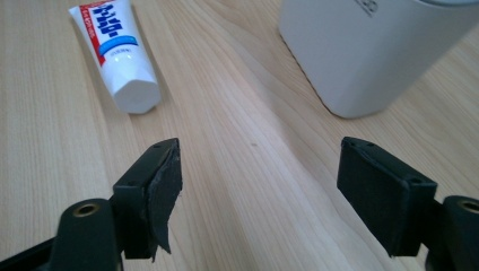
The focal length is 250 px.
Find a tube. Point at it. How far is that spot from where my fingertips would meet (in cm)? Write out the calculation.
Where the fingertips would meet: pixel (258, 149), depth ≈ 11.2 cm
Tube: pixel (118, 55), depth ≈ 18.9 cm
Ahead = object depth − fingertip depth = 18.9 − 11.2 = 7.7 cm
Right of the fingertips ≈ -10.2 cm
Down from the fingertips ≈ -6.8 cm
Straight-line distance = √(ahead² + right² + down²) = √(7.7² + (-10.2)² + (-6.8)²) = 14.5 cm
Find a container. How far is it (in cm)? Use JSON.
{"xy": [371, 53], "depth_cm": 15.3}
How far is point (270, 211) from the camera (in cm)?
17.6
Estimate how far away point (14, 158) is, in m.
0.18
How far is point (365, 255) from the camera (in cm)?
16.6
